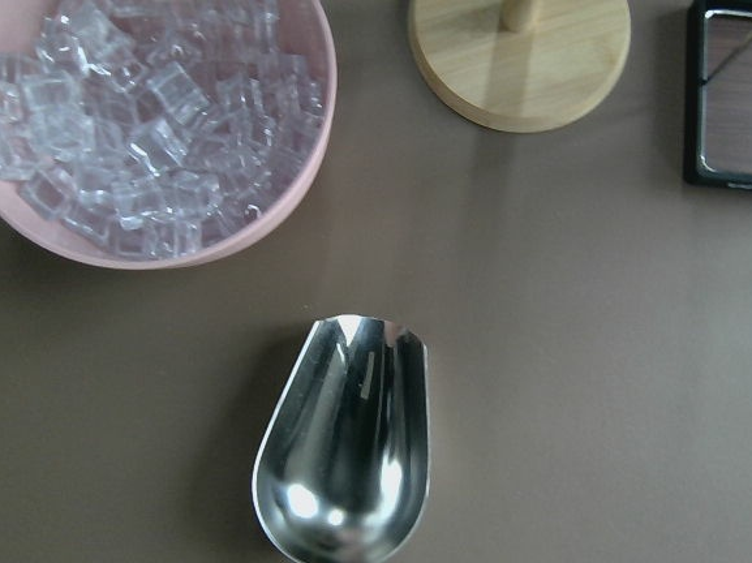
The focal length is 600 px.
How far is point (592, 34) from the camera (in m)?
0.41
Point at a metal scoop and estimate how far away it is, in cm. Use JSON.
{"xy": [339, 485], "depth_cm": 35.6}
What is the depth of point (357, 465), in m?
0.36
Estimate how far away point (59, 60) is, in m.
0.34
